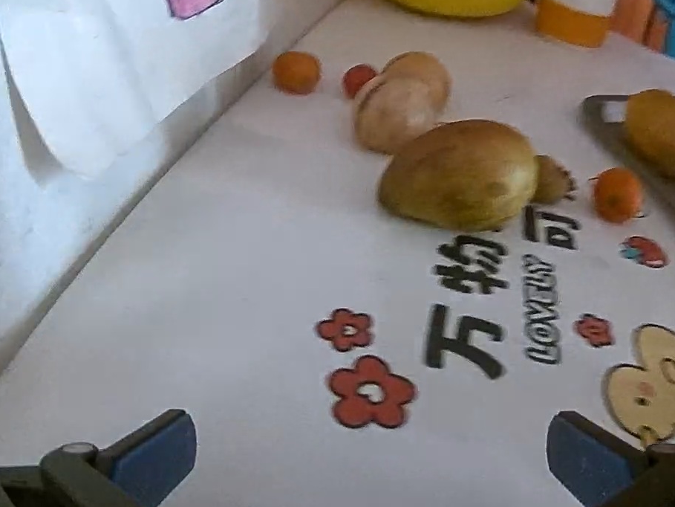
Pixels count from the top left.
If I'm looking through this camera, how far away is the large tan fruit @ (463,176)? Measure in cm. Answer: Approx. 23.6cm
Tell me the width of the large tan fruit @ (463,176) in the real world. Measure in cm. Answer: Approx. 6.7cm
